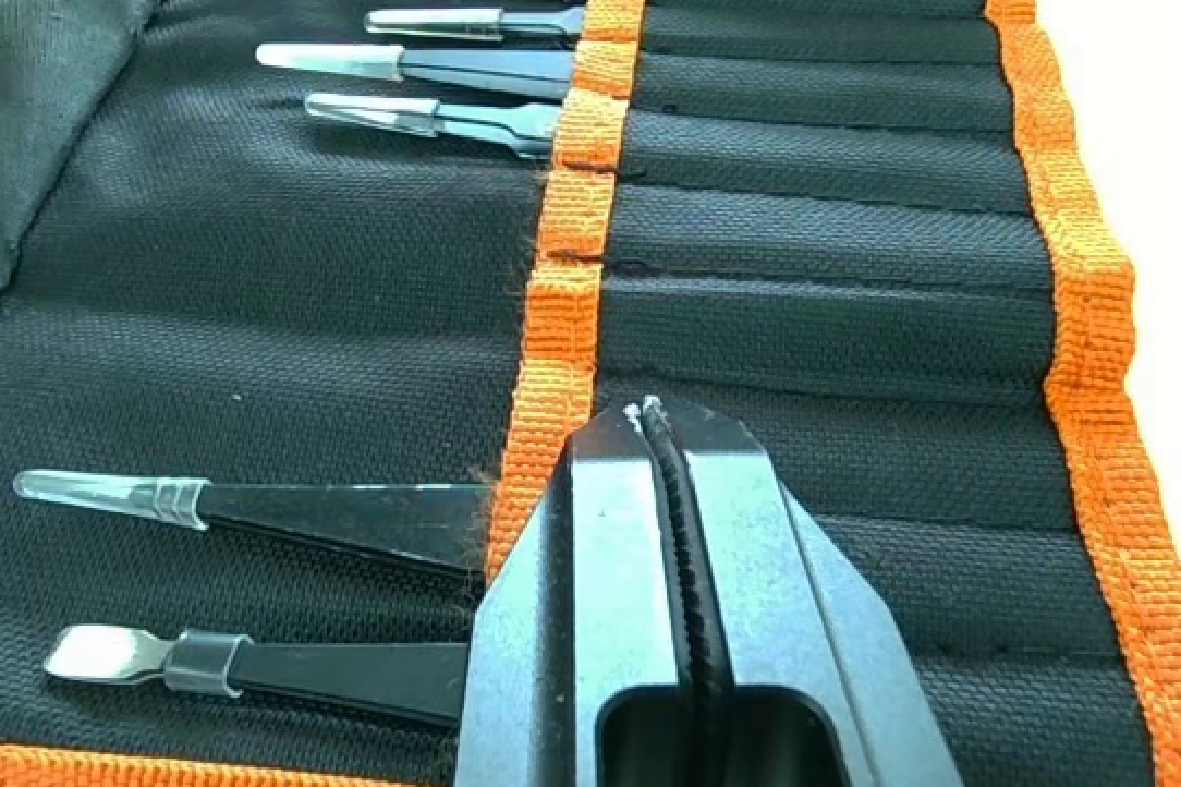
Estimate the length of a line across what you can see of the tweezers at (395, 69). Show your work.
Real size ≈ 5.2 cm
Opposite edges: (270, 66), (569, 75)
Size in pixels = √((569 - 270)² + (75 - 66)²) = 299 px
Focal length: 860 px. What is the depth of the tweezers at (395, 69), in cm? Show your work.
Depth = focal length · real size / size in pixels = 860 · 5.2 / 299 = 15.0 cm
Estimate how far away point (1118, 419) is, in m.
0.105
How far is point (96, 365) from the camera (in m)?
0.117
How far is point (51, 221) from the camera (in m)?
0.130
